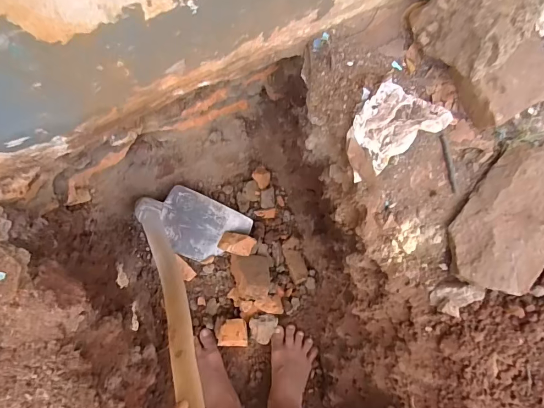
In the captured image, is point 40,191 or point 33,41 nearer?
point 33,41

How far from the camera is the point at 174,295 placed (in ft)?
2.03

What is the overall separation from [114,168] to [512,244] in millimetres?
811

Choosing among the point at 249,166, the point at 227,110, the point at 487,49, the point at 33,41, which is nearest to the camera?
the point at 33,41

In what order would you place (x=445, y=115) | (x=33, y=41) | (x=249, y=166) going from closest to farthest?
(x=33, y=41), (x=445, y=115), (x=249, y=166)

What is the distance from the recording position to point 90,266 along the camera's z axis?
2.495ft

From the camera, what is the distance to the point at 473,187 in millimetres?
607

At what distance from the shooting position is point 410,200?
611 mm

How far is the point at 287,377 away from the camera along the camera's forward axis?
2.937ft

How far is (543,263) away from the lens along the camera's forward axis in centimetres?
59.8

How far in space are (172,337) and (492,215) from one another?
517 millimetres

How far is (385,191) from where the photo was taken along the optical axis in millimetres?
596

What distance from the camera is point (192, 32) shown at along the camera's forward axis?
1.147ft

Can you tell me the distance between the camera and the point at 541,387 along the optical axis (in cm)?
63.6

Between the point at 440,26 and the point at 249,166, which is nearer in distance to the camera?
the point at 440,26

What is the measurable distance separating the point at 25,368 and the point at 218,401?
1.376ft

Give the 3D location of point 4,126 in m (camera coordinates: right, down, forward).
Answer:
(-0.256, -0.074, 0.349)

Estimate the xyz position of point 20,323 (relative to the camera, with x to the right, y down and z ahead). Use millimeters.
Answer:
(-396, 187, 574)

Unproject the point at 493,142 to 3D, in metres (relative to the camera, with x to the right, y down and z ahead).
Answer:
(0.344, -0.096, 0.597)

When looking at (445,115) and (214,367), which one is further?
(214,367)

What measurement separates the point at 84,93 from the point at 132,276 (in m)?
0.66

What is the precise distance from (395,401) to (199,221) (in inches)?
23.28

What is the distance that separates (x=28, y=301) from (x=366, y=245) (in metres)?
0.54
